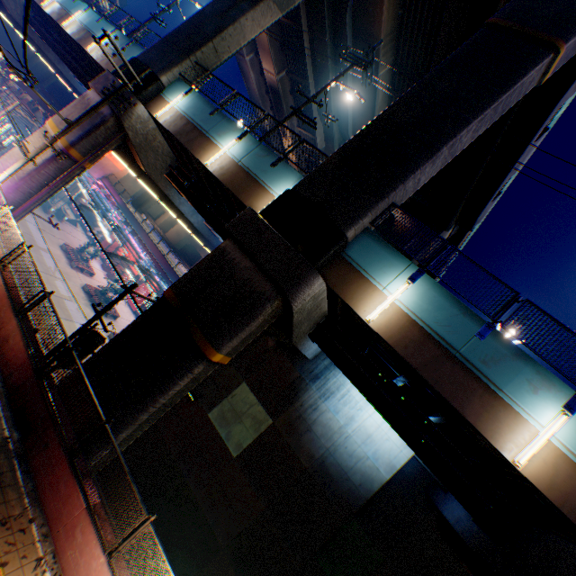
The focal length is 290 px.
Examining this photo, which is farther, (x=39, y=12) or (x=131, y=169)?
(x=39, y=12)

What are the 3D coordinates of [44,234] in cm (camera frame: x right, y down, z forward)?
(-2663, -586, 3150)

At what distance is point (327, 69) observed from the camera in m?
23.1

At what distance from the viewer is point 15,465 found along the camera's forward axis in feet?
23.5

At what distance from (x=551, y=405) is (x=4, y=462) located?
13857mm

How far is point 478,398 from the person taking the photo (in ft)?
26.1

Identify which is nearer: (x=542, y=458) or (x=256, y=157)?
(x=542, y=458)

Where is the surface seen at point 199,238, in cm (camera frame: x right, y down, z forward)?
(-809, -456, 2628)

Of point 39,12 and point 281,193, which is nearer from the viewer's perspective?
point 281,193

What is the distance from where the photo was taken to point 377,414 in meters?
16.1

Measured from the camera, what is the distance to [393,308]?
9258mm

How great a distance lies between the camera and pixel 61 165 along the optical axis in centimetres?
1507

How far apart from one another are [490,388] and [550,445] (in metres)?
1.73

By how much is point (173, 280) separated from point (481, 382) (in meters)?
34.9

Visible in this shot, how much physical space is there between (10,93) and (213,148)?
44580mm

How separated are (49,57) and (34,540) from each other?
4816cm

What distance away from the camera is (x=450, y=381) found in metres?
8.23

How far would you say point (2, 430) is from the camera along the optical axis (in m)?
7.50

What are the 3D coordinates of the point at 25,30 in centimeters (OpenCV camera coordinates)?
(-354, -348, 389)

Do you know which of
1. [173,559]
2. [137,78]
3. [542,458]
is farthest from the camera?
[173,559]

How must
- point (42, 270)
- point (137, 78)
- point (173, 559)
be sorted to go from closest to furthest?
point (137, 78) < point (173, 559) < point (42, 270)

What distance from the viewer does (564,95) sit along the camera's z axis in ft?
44.3

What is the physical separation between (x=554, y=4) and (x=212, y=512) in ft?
92.9
